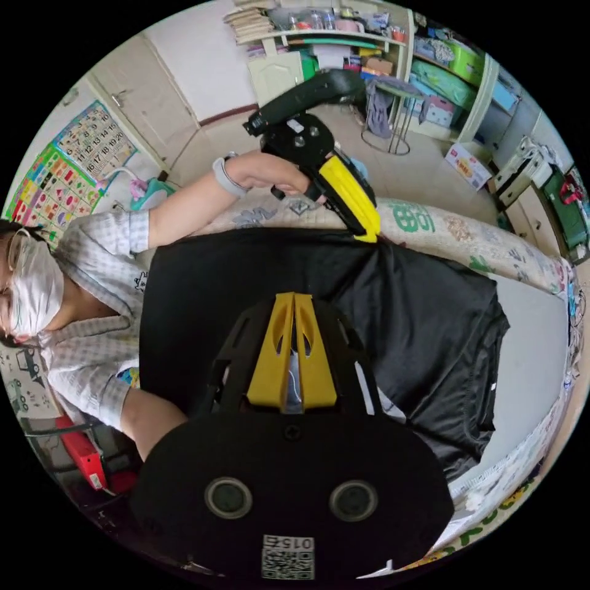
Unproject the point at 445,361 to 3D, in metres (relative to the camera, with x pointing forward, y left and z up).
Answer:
(0.202, -0.240, -0.099)

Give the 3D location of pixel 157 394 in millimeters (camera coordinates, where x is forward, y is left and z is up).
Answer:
(246, 270, -186)

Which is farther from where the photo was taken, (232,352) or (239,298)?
(239,298)

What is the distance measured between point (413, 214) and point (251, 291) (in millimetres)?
343

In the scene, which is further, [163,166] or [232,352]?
[163,166]

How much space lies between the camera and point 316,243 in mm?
264

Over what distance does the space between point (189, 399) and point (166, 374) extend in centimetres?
6.9

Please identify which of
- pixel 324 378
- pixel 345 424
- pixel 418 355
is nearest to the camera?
pixel 345 424

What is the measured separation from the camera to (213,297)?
266 millimetres

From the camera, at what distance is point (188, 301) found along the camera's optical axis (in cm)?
27.2

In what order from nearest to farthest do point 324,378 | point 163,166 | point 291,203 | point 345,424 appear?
point 345,424
point 324,378
point 291,203
point 163,166

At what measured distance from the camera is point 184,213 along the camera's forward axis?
260 mm

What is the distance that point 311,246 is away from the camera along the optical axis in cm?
26.4

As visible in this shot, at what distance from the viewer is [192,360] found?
0.250 meters

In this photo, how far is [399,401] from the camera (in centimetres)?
20.1

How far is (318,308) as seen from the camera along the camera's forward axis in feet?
0.341

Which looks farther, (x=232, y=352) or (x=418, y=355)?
(x=418, y=355)

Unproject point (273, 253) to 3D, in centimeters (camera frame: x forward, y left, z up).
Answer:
(27.0, 3.5, 7.3)

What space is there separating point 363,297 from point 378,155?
4.792 ft

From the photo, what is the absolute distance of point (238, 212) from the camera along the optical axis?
1.011ft

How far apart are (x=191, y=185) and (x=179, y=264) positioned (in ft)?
0.497

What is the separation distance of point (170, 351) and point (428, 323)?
436 mm

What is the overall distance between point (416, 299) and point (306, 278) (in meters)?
0.170
